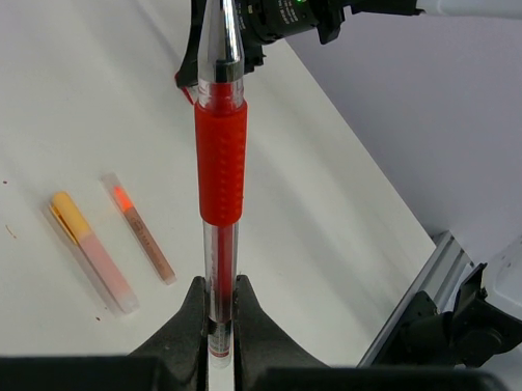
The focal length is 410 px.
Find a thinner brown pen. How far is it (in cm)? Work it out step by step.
Position in the image: (139, 244)
Opposite edges: (107, 176), (171, 282)
Size in the image = sqrt((171 - 107)**2 + (282 - 176)**2) = 124 px
True size ~ 12.1 cm
Distance = focal length * true size / size in the image = 410 * 12.1 / 124 = 40.0 cm
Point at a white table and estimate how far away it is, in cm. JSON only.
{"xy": [3, 99], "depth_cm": 36.6}
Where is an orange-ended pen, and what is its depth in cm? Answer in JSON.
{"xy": [92, 251], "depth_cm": 33.9}
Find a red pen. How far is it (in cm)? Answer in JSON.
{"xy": [220, 160], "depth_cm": 8.9}
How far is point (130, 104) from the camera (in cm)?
44.9
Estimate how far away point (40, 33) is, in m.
0.42
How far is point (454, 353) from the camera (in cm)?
46.1
